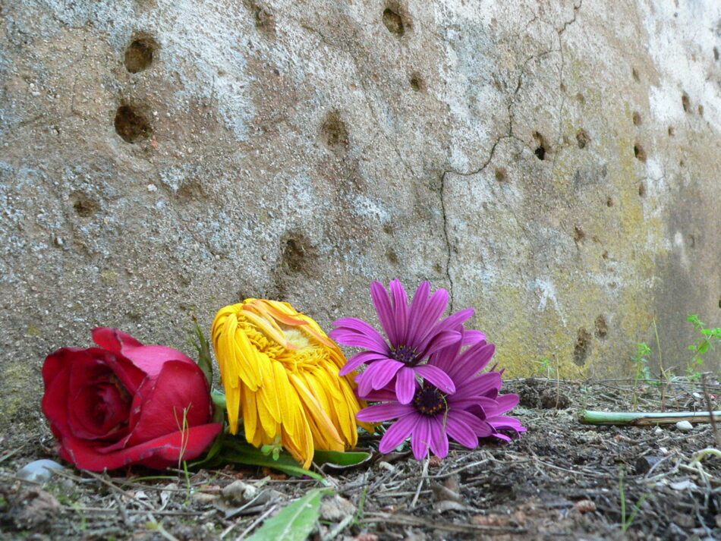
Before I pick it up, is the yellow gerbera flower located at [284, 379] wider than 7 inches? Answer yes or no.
No

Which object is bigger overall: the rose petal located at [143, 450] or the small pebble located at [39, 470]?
The rose petal

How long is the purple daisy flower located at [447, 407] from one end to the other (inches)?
About 2.5 inches

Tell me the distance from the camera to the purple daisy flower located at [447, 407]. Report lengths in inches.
About 15.1 inches

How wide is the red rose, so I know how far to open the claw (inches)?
About 2.8 inches

